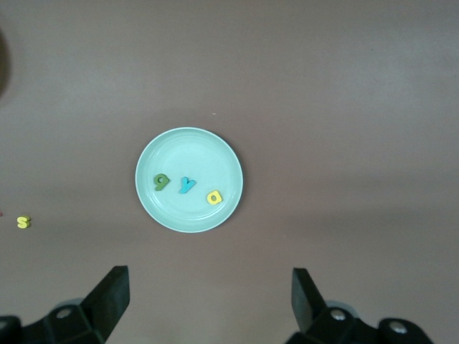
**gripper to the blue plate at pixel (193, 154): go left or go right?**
left

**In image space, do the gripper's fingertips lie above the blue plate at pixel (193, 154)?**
no

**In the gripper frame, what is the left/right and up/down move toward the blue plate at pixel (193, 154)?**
2.2 inches left, then 2.1 inches up

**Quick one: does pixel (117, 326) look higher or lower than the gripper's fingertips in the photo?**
lower

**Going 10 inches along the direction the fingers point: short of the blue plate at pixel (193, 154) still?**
yes

